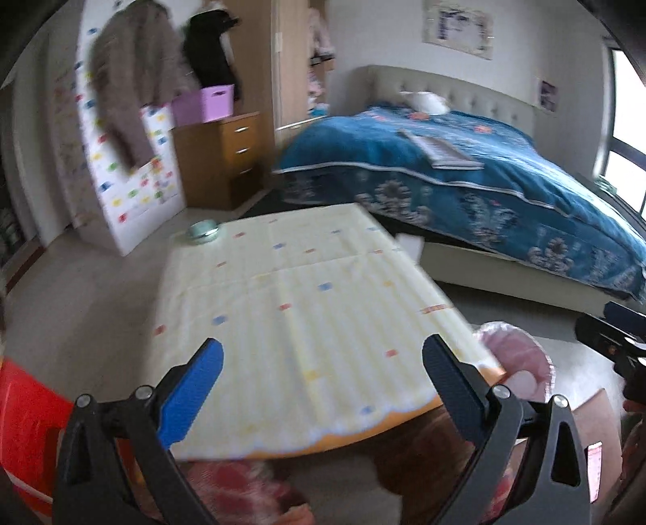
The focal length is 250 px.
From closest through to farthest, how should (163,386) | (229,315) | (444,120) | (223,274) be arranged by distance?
(163,386)
(229,315)
(223,274)
(444,120)

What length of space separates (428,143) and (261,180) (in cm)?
126.0

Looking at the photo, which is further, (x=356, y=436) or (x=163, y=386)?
(x=356, y=436)

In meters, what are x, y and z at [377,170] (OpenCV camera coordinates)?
(0.135, -0.250, 0.561)

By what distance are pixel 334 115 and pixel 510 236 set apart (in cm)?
226.3

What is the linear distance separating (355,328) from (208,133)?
137.3 cm

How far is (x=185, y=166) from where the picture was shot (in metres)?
1.31

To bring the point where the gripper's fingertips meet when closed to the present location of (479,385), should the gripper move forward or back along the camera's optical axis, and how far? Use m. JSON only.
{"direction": "back", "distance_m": 0.065}

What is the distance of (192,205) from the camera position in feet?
4.92

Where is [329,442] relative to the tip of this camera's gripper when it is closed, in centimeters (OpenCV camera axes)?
(0.7, 13.0, 7.0)

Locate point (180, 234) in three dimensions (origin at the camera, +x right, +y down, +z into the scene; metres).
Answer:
(-0.317, -0.087, 0.486)

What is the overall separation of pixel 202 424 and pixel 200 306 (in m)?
0.18

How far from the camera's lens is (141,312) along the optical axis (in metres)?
0.83

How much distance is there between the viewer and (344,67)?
6.064 ft

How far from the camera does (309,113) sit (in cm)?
180.2

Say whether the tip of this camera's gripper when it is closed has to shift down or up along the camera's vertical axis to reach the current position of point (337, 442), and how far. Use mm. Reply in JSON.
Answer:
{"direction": "down", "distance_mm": 130}

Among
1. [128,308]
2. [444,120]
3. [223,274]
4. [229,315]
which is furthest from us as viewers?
[444,120]

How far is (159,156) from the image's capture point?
3.797ft

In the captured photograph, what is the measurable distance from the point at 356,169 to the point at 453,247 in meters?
0.38

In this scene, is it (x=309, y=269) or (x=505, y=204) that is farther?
(x=505, y=204)

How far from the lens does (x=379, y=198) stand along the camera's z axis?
0.65 m

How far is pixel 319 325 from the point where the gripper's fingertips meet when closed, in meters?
0.18

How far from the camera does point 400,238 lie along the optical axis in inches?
28.23

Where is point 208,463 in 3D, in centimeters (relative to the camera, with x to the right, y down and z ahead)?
(-11.1, 18.5, 16.9)

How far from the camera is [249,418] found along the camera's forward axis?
21.2 cm

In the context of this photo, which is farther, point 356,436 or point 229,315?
point 229,315

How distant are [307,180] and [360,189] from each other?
0.15m
